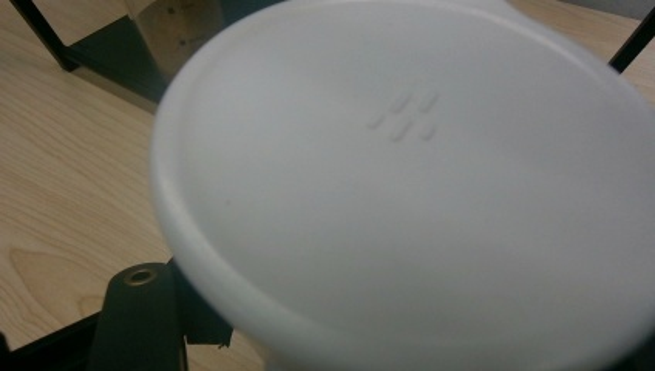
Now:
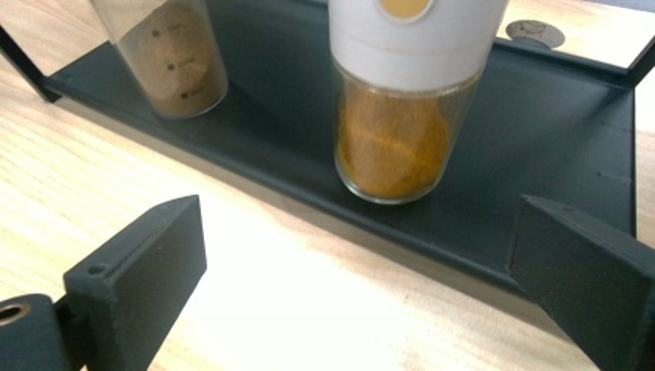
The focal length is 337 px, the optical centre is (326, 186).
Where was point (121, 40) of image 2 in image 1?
[138, 16]
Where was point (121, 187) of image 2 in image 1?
[131, 151]
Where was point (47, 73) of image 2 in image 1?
[67, 43]
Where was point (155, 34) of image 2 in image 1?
[170, 12]
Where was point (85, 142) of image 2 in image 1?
[100, 109]
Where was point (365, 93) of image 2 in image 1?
moved
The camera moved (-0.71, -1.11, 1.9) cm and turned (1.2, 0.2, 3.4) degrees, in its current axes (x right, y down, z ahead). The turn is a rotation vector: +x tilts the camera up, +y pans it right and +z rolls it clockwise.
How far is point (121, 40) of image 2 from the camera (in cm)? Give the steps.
In image 1: (138, 16)
Lens distortion: small
Without the rotation = (138, 16) rotated by (-1.2, -0.2, -3.4) degrees = (129, 36)
Disparity in x = 129 - 121 = 8 px, too small to triangulate
Depth ≈ 16.5 cm
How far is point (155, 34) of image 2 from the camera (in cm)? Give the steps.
In image 1: (170, 12)
Lens distortion: small
Without the rotation = (170, 12) rotated by (-1.2, -0.2, -3.4) degrees = (160, 30)
Disparity in x = 160 - 155 = 5 px, too small to triangulate
Depth ≈ 16.3 cm
